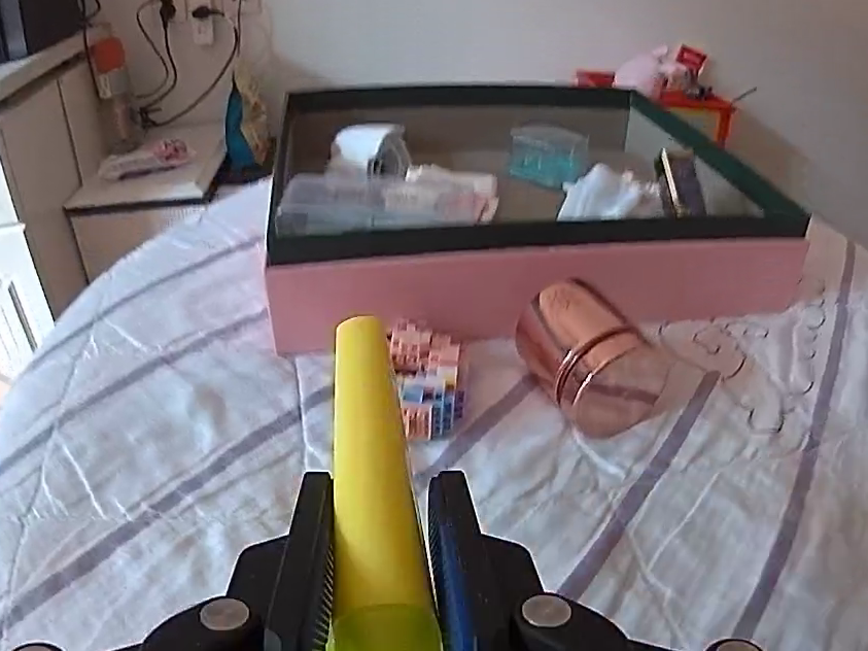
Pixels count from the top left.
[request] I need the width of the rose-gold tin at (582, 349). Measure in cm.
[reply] 4.2 cm or so.
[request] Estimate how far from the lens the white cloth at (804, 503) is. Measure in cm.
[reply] Close to 20.0 cm.
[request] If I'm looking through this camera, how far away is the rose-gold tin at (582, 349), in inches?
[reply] The camera is 9.0 in from the rose-gold tin at (582, 349).
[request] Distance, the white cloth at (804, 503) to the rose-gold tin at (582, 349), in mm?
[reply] Somewhere around 112 mm.
